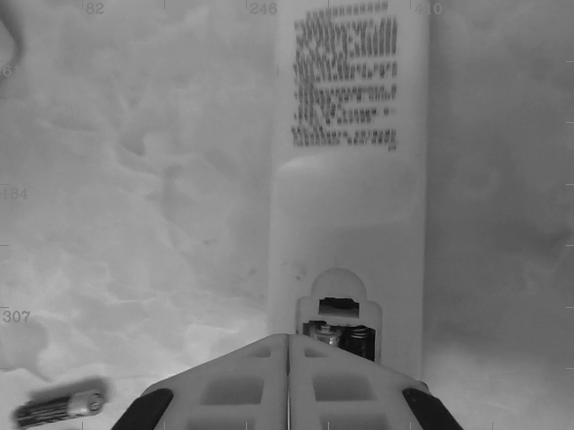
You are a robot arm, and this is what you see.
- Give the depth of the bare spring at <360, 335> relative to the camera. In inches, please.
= 4
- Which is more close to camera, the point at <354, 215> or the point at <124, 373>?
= point at <354, 215>
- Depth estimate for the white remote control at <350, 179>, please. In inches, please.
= 4
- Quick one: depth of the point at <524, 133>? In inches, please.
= 4
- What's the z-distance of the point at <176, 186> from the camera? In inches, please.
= 6
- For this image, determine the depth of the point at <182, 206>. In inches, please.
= 5
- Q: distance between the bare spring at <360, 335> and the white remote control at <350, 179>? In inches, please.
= 2
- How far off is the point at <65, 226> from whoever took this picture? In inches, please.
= 6
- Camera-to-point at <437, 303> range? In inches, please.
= 5
